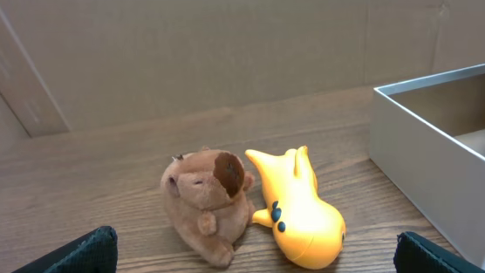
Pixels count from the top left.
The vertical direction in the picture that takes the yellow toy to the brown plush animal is up.
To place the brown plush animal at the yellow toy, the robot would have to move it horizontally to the right in the image.
